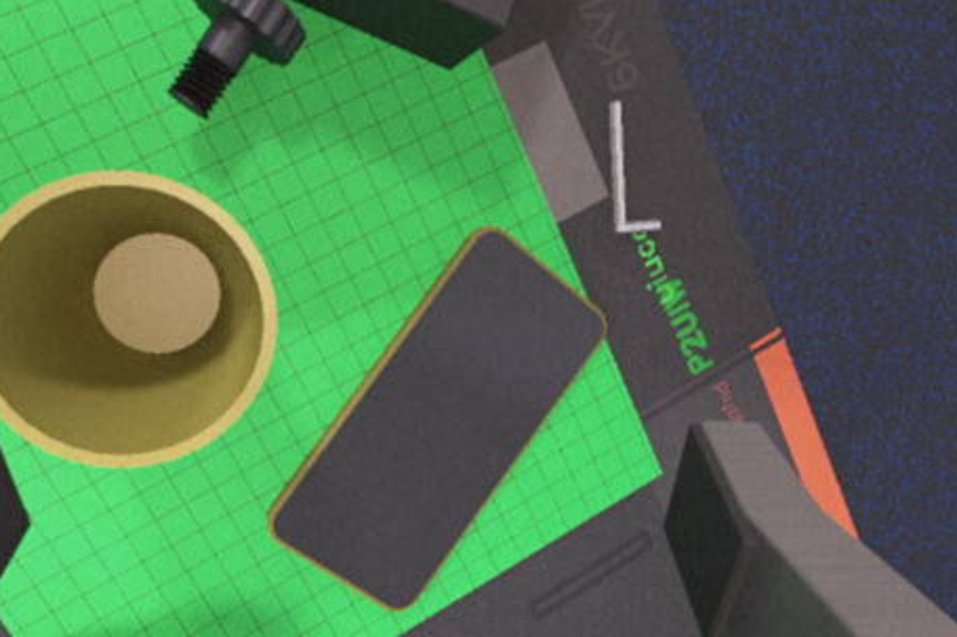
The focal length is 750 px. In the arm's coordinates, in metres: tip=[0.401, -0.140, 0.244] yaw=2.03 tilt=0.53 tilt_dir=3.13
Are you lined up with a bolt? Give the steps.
Bolt: pixel (232, 32)
Going straight down, the gripper lands at: (274, 344)
Gap right in the image ~ -0.013 m
Gap up in the image ~ 0.103 m
Image right, in the arm's axes = (cos(yaw), sin(yaw)) = (cos(2.03), sin(2.03)) = (-0.443, 0.896)
Image up, in the arm's axes = (-sin(yaw), cos(yaw)) = (-0.896, -0.443)
Move = gap right * image right + gap up * image up = -0.013 * (-0.443, 0.896) + 0.103 * (-0.896, -0.443) = (-0.087, -0.057) m
Goal = tip + move = (0.401, -0.140) + (-0.087, -0.057) = (0.314, -0.197) m
Length of the move = sqrt((-0.087)**2 + (-0.057)**2) = 0.104 m
Lined up (within 0.02 m)? 0.104 >= 0.02, so no
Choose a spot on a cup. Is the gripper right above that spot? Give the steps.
Cup: pixel (116, 318)
Going straight down, the gripper lands at: (274, 344)
Gap right in the image ~ -0.054 m
Gap up in the image ~ 0.011 m
Image right, in the arm's axes = (cos(yaw), sin(yaw)) = (cos(2.03), sin(2.03)) = (-0.443, 0.896)
Image up, in the arm's axes = (-sin(yaw), cos(yaw)) = (-0.896, -0.443)
Move = gap right * image right + gap up * image up = -0.054 * (-0.443, 0.896) + 0.011 * (-0.896, -0.443) = (0.014, -0.053) m
Goal = tip + move = (0.401, -0.140) + (0.014, -0.053) = (0.415, -0.193) m
Length of the move = sqrt(0.014**2 + (-0.053)**2) = 0.055 m
Lined up (within 0.02 m)? 0.055 >= 0.02, so no
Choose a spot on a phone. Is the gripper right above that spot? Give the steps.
Phone: pixel (438, 421)
Going straight down, the gripper lands at: (274, 344)
Gap right in the image ~ 0.061 m
Gap up in the image ~ -0.031 m
Image right, in the arm's axes = (cos(yaw), sin(yaw)) = (cos(2.03), sin(2.03)) = (-0.443, 0.896)
Image up, in the arm's axes = (-sin(yaw), cos(yaw)) = (-0.896, -0.443)
Move = gap right * image right + gap up * image up = 0.061 * (-0.443, 0.896) + (-0.031) * (-0.896, -0.443) = (0.001, 0.068) m
Goal = tip + move = (0.401, -0.140) + (0.001, 0.068) = (0.402, -0.072) m
Length of the move = sqrt(0.001**2 + 0.068**2) = 0.068 m
Lined up (within 0.02 m)? 0.068 >= 0.02, so no
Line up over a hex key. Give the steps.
Hex key: pixel (617, 181)
Going straight down, the gripper lands at: (274, 344)
Gap right in the image ~ 0.138 m
Gap up in the image ~ 0.062 m
Image right, in the arm's axes = (cos(yaw), sin(yaw)) = (cos(2.03), sin(2.03)) = (-0.443, 0.896)
Image up, in the arm's axes = (-sin(yaw), cos(yaw)) = (-0.896, -0.443)
Move = gap right * image right + gap up * image up = 0.138 * (-0.443, 0.896) + 0.062 * (-0.896, -0.443) = (-0.117, 0.096) m
Goal = tip + move = (0.401, -0.140) + (-0.117, 0.096) = (0.284, -0.044) m
Length of the move = sqrt((-0.117)**2 + 0.096**2) = 0.151 m
Already lined up (within 0.02 m)? 0.151 >= 0.02, so no
